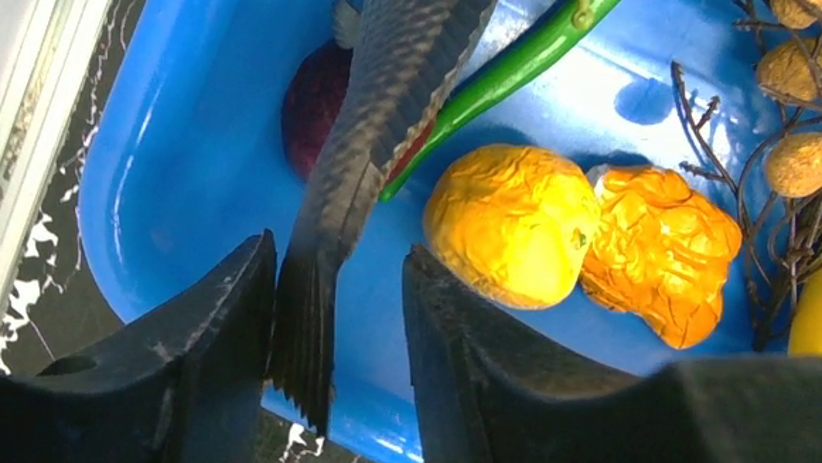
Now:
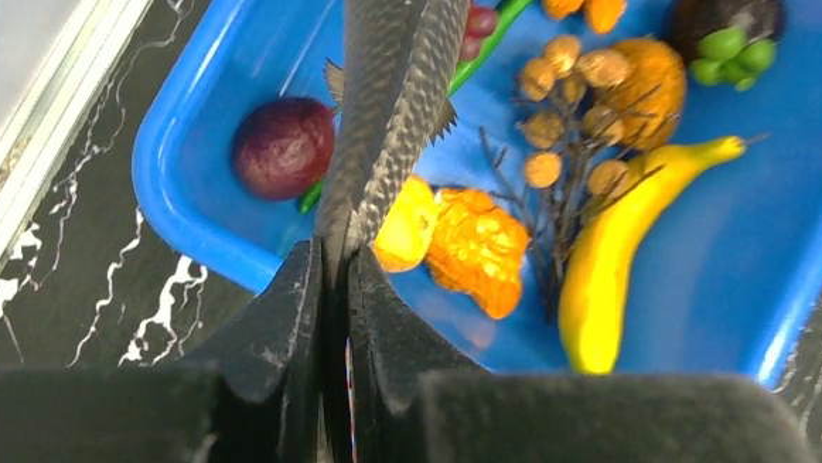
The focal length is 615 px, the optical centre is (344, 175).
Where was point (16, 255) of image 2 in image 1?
[31, 252]
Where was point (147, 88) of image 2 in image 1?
hidden
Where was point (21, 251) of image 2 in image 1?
[36, 247]
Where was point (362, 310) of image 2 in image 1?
on the gripper
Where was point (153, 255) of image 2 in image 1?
hidden
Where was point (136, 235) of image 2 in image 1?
hidden
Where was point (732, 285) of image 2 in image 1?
out of view
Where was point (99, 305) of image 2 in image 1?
hidden
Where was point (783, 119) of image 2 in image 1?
out of view
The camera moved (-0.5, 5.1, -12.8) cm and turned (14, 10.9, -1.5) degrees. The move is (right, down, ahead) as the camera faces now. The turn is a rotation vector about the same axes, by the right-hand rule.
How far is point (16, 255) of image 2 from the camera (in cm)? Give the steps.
Match in image 1: (31, 252)
Lens distortion: small
Without the rotation = (31, 252) rotated by (-14, -10.9, 1.5) degrees = (-169, 423)
Parallax in x = -169 - 16 = -185 px
Pixels from centre = -169 - 344 = -513 px
Depth = (focal length * move right - pixels from centre * move ahead) / parallax = (615 * (-0.5) - (-513) * (-12.8)) / (-185) = (-307.5 - 6566.4) / (-185) = -6873.9 / (-185) = 37.2 cm
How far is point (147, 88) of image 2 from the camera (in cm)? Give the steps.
Match in image 1: hidden, so can't triangulate
Estimated depth ≈ 37.9 cm
